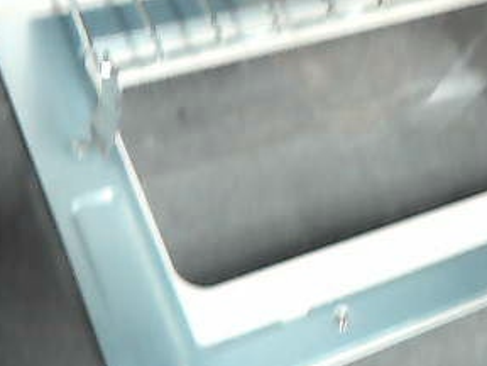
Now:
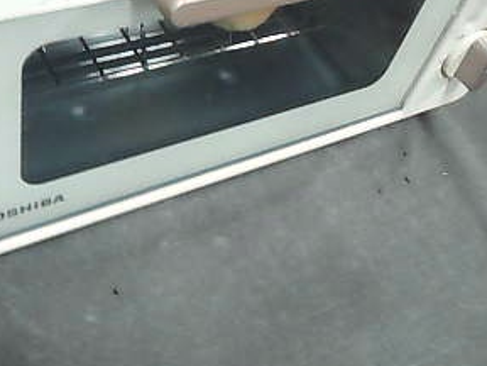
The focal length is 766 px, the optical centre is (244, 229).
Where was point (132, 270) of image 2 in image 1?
[203, 92]
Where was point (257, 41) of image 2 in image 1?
out of view
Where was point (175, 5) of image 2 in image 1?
out of view
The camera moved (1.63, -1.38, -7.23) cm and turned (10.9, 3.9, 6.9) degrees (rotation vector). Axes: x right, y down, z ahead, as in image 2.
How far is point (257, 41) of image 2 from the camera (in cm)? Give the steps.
In image 1: out of view, so can't triangulate
Depth: about 44.0 cm
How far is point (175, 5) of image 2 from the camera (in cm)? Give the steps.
In image 1: out of view, so can't triangulate
Depth: about 26.8 cm
